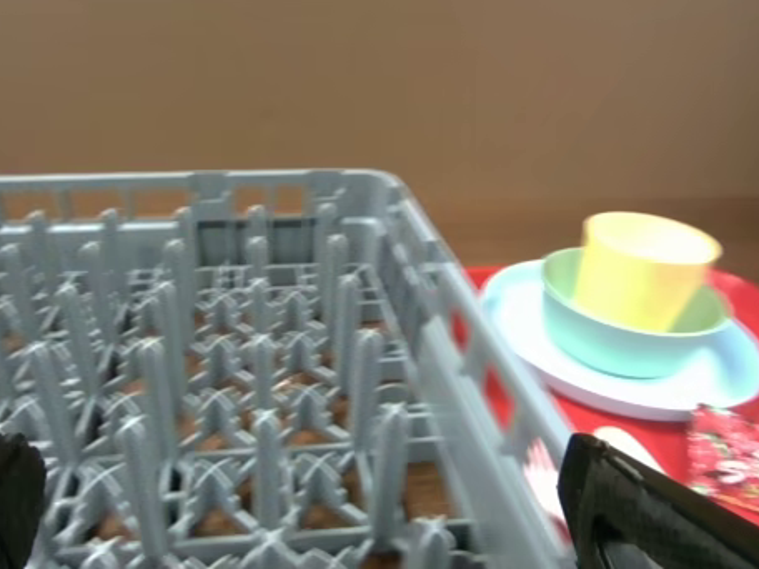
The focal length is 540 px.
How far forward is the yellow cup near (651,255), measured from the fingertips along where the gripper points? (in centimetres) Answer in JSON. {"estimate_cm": 23.9}
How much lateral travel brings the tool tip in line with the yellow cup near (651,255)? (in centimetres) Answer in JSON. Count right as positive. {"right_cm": 22.2}
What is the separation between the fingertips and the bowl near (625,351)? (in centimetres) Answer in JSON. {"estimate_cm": 32.7}
